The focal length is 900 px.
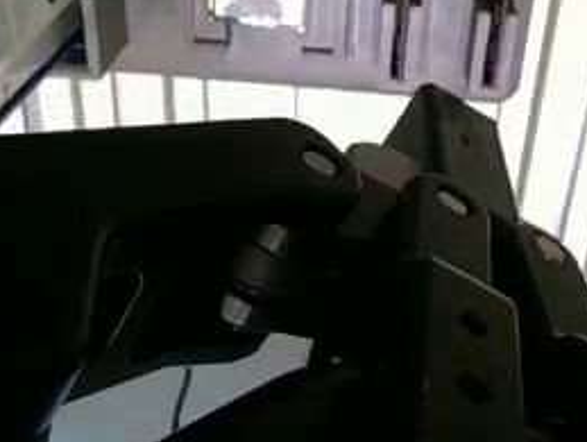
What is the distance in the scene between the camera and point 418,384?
0.259ft

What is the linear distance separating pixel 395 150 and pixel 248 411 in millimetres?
65

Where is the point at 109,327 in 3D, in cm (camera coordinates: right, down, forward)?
(-1.9, 1.1, 9.8)

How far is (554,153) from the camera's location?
384 millimetres

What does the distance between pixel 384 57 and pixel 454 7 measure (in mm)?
35

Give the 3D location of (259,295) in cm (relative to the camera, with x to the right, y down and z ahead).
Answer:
(-0.4, 0.9, 10.8)

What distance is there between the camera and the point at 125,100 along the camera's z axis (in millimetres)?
395

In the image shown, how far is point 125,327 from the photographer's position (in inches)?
3.94

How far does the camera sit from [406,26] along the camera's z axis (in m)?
0.327

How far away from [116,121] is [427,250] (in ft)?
1.075

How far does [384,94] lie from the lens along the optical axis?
37.1 centimetres

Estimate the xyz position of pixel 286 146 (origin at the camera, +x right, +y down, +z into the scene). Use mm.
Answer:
(-1, -9, 113)

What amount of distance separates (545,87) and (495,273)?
0.266m

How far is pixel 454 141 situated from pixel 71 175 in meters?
0.070

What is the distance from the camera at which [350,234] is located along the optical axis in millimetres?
109

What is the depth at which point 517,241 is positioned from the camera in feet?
0.398

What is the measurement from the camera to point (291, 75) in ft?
1.208
